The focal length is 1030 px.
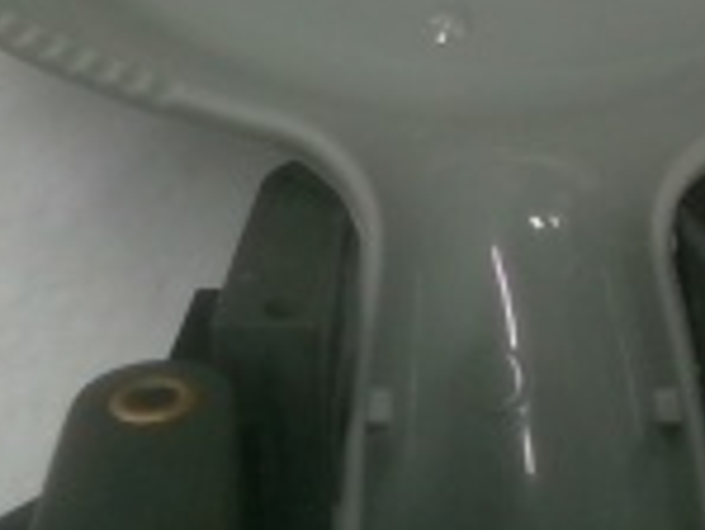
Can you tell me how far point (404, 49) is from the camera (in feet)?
0.360

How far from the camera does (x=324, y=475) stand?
0.245ft

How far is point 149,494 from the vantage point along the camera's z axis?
6.2 cm

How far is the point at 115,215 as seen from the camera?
132mm

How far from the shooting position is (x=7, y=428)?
124 mm

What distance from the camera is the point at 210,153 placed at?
0.128 m

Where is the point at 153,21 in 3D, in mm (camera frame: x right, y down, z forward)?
(-21, -26, 106)

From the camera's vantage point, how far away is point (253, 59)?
0.107m

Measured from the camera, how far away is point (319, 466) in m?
0.074

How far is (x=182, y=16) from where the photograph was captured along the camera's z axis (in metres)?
0.108
